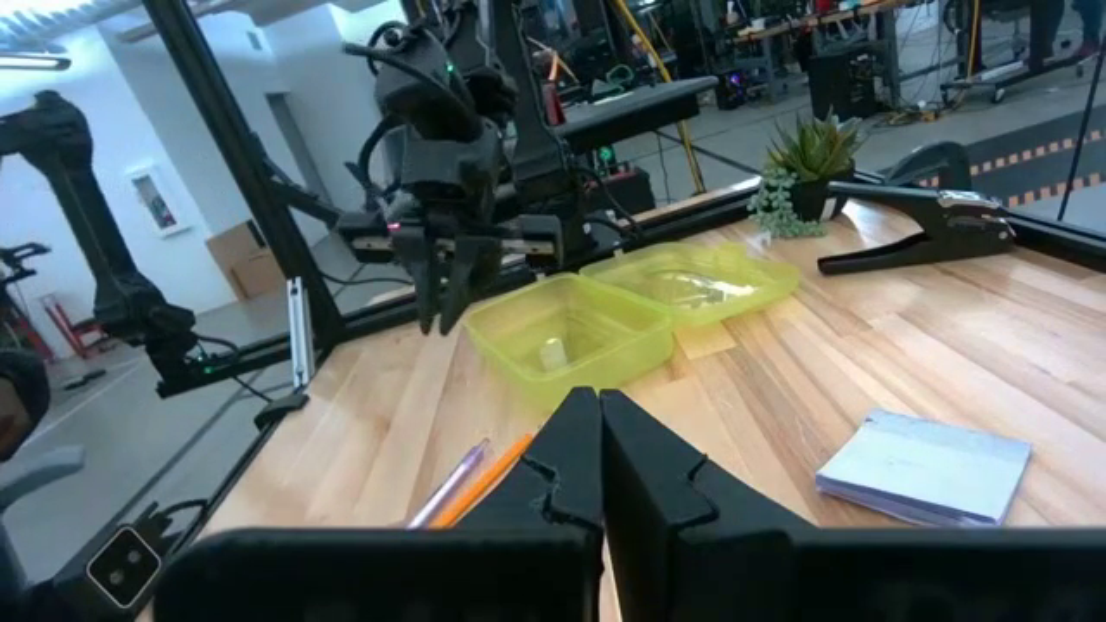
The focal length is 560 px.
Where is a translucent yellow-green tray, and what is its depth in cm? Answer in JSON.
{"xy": [571, 334], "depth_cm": 58.0}
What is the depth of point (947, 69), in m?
3.863
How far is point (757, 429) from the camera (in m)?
0.358
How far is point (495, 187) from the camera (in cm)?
46.1
